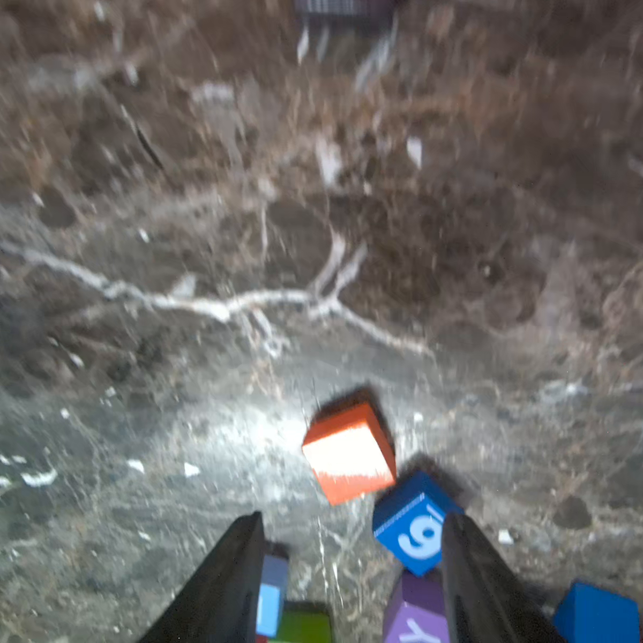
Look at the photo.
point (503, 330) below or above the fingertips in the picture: Above
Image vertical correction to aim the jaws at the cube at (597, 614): Down
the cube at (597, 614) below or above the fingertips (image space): Below
